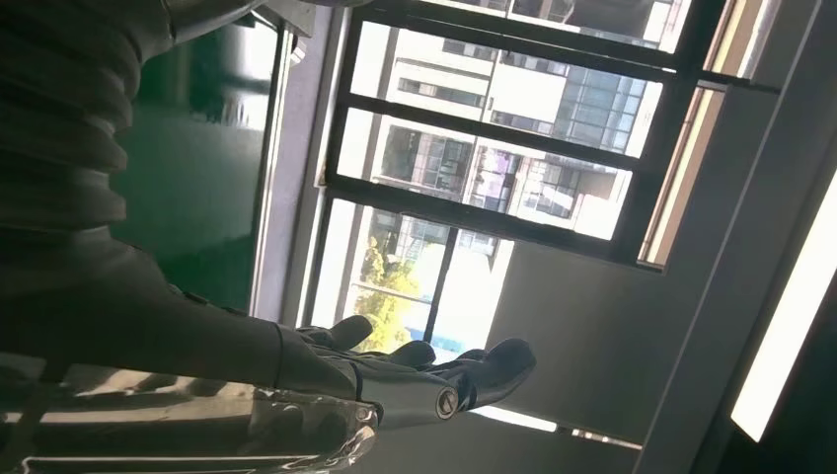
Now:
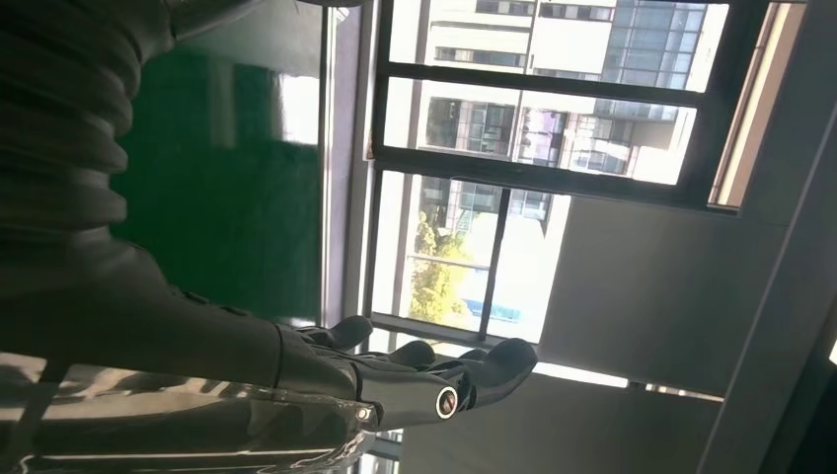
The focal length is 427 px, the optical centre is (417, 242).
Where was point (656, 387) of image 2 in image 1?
[583, 433]
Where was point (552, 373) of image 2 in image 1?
[487, 414]
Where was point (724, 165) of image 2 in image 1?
[655, 224]
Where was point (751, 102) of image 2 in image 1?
[680, 170]
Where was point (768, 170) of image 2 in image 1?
[691, 233]
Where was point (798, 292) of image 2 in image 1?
[711, 348]
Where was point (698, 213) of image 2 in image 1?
[628, 268]
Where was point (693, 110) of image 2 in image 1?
[629, 172]
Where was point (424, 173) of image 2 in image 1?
[375, 205]
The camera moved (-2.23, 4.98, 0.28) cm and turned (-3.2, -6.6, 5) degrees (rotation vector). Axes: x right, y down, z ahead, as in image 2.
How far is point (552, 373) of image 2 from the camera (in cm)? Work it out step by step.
Match in image 1: (487, 414)
Lens distortion: small
Without the rotation = (487, 414) rotated by (3.2, 6.6, -5) degrees = (551, 382)
Shift in y = 382 - 373 = 9 px, too small to triangulate
Depth by eye ~ 258.0 cm
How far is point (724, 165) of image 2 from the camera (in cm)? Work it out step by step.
Match in image 1: (655, 224)
Lens distortion: small
Without the rotation = (655, 224) rotated by (3.2, 6.6, -5) degrees = (722, 173)
Shift in y = 173 - 165 = 8 px, too small to triangulate
Depth by eye ~ 218.1 cm
